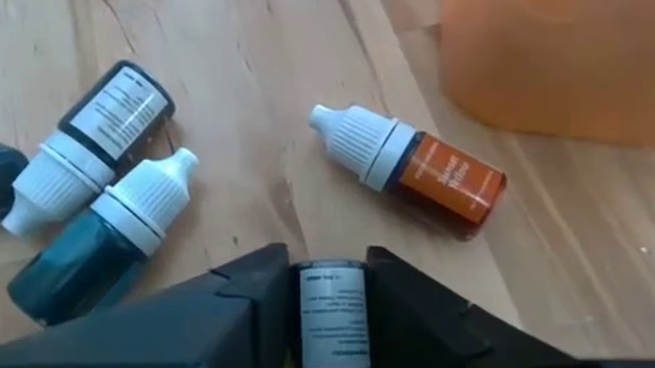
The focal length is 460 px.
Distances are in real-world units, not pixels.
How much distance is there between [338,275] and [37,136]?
82 millimetres

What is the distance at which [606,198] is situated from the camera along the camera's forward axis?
119mm

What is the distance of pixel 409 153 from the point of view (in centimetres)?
10.3

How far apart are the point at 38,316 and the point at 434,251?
0.09 metres

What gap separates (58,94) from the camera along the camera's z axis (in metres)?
0.11

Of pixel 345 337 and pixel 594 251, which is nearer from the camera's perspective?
pixel 345 337

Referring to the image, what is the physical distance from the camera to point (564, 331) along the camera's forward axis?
106 millimetres

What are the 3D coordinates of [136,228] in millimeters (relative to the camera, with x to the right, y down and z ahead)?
(-41, 10, 96)

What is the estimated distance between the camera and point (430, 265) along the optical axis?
10.8 centimetres

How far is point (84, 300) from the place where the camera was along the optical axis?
9.2 cm

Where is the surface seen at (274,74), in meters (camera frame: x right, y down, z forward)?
(-0.014, -0.029, 0.122)

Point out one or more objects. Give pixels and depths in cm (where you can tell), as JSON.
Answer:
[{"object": "bottle", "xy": [332, 320], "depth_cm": 8.7}, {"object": "box", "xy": [593, 46]}]

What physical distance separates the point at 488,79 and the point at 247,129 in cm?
6.0

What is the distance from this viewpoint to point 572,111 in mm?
119

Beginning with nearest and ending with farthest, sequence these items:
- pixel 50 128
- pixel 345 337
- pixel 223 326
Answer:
pixel 223 326
pixel 345 337
pixel 50 128

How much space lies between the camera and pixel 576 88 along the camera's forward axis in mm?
110

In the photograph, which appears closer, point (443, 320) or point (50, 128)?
point (443, 320)
